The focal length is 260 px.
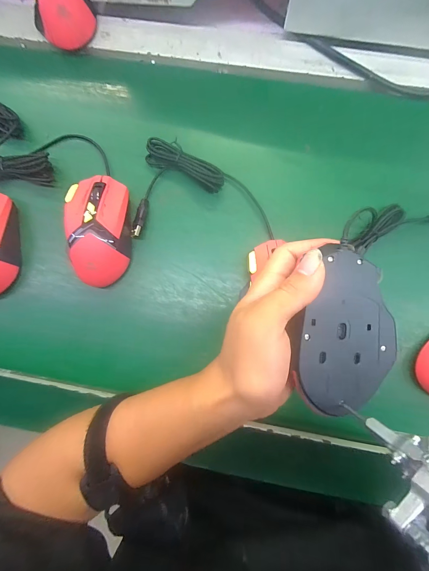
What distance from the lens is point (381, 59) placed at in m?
0.314

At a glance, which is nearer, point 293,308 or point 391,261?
point 293,308

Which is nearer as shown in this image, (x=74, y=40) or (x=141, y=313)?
(x=141, y=313)

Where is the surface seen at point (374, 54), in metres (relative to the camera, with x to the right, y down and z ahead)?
(0.195, -0.282, 0.317)

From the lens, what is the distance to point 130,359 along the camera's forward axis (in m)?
0.304

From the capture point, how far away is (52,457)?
0.228 m

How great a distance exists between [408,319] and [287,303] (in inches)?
8.24

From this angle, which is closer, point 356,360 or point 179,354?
point 356,360

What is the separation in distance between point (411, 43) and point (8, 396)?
71.5 centimetres

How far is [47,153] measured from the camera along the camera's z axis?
31.7 cm

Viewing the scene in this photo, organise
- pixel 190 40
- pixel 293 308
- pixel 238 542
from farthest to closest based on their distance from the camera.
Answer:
pixel 190 40, pixel 238 542, pixel 293 308

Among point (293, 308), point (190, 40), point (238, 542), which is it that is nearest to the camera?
point (293, 308)

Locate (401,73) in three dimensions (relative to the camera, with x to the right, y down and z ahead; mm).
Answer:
(223, -253, 309)

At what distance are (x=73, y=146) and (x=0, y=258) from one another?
0.161 meters

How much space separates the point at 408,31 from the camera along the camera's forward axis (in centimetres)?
29.3

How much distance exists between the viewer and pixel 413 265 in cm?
28.6

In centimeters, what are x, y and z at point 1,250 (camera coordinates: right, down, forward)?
(-24.3, -4.0, 29.6)

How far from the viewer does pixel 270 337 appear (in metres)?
0.149

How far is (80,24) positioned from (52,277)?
0.323m

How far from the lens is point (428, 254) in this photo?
0.935 ft

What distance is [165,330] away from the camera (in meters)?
0.297

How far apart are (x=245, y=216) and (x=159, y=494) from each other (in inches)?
11.19

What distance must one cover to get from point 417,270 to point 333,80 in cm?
25.1
